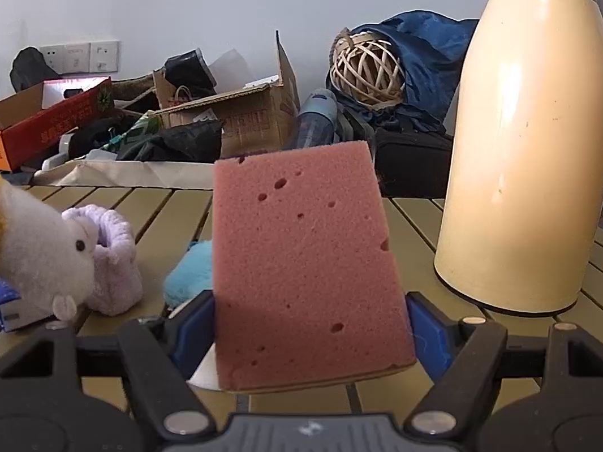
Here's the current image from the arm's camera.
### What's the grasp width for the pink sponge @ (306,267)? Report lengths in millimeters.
63 mm

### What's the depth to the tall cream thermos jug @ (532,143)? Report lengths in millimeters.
265 mm

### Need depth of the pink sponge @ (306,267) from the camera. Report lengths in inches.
5.5 in

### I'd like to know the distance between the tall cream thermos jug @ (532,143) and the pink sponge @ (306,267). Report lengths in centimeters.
20.9 cm

